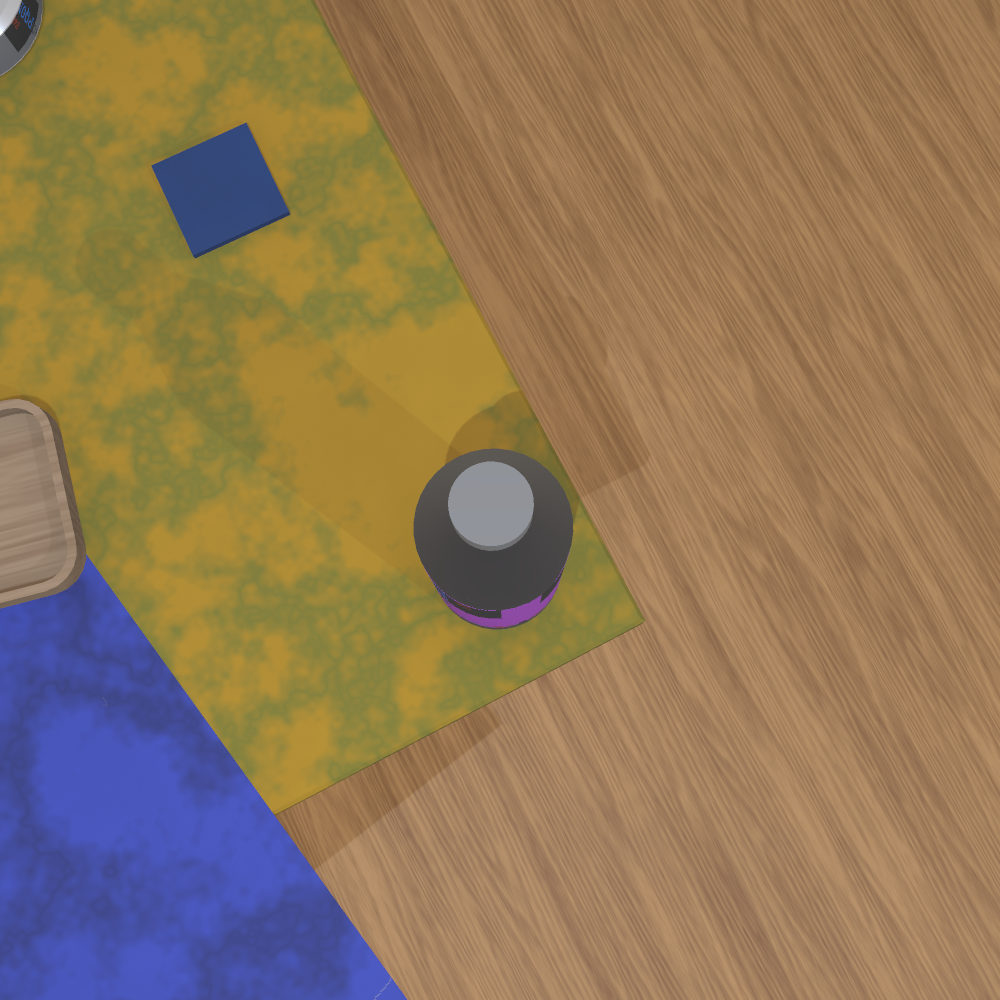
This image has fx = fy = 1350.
Straight-line distance, the tile at (220, 190) to point (52, 565)? (Unit: inches)
about 8.1 in
Tell me the distance from the camera to the bottle at (494, 536). (Unit: inches)
about 18.5 in
What's the distance to the tile at (220, 190) from the camera position? (Unit: inches)
about 26.9 in
Point (52, 565) vs point (472, 506): is the first one nearer the camera? Answer yes or no.
no
What is the depth value of point (499, 544)? (Unit: inches)
about 18.5 in
Does point (547, 856) appear closer to the camera than point (440, 460) in this picture? Answer yes or no.
no
Please report the distance between the lens and point (992, 610). (Unit: inches)
about 56.8 in
Give me the depth of point (511, 768). (Unit: inches)
about 56.0 in
